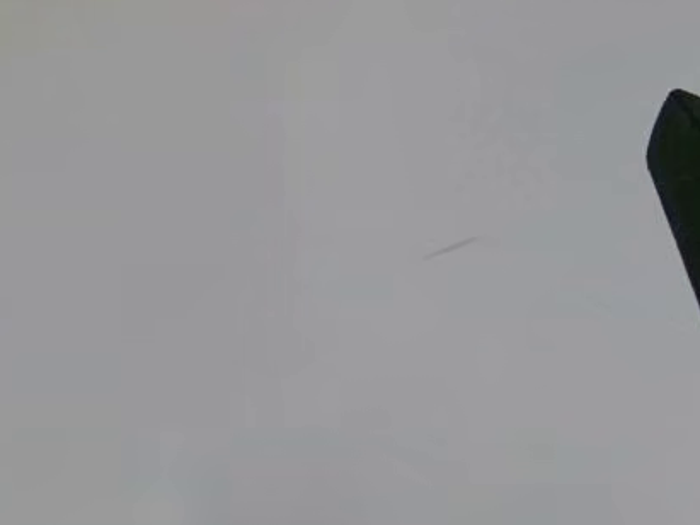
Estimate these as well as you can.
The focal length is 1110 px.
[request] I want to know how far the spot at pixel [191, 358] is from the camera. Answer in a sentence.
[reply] The z-distance from the camera to the spot at pixel [191, 358] is 0.277 meters.
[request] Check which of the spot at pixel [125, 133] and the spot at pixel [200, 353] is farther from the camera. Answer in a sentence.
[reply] As for the spot at pixel [125, 133] and the spot at pixel [200, 353], the farther away is the spot at pixel [125, 133].
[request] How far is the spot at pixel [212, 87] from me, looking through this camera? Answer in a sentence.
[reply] Judging by eye, the spot at pixel [212, 87] is 0.358 meters from the camera.
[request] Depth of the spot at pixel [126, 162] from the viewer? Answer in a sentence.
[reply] Seen from the camera, the spot at pixel [126, 162] lies at a depth of 0.327 meters.
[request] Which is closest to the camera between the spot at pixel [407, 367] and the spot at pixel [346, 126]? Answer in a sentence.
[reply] In this photo, of the spot at pixel [407, 367] and the spot at pixel [346, 126], the one closer to the camera is the spot at pixel [407, 367].
